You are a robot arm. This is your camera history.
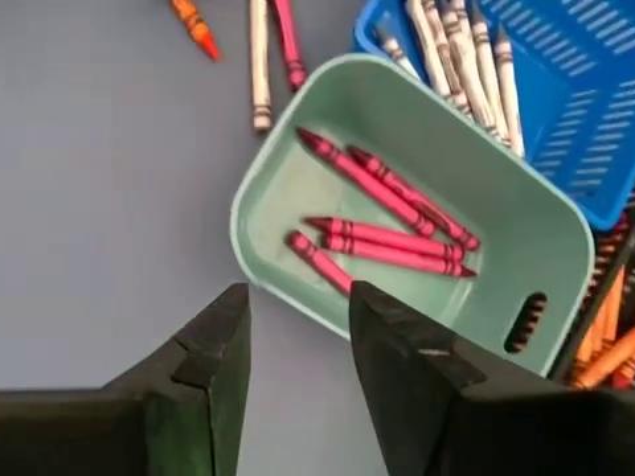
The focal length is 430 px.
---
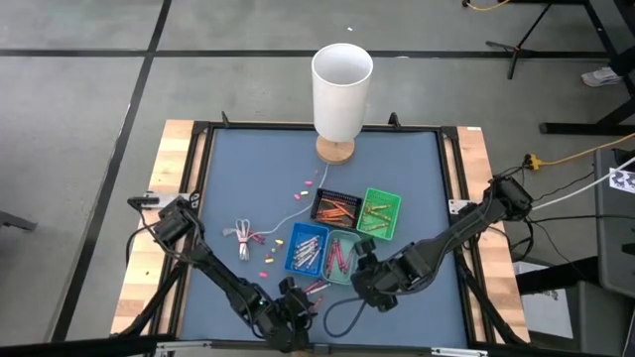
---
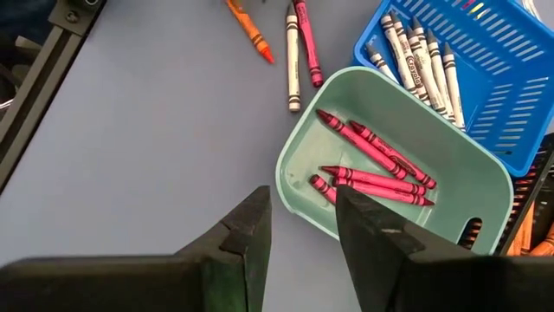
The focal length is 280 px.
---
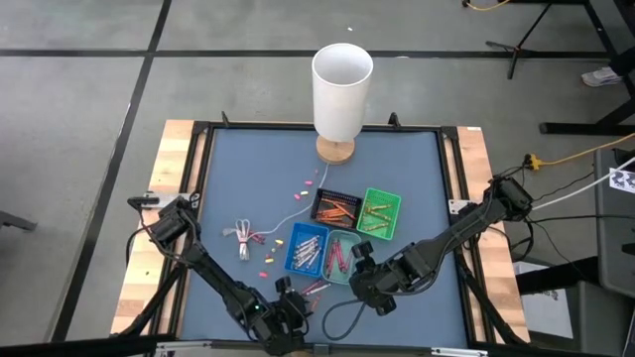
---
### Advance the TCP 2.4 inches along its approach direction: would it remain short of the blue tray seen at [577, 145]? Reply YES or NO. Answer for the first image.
YES.

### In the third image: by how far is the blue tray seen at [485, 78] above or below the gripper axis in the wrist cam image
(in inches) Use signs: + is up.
+1.2

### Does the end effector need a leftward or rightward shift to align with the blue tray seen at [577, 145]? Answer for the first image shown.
right

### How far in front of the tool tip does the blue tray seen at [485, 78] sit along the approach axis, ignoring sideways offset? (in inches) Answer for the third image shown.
6.8

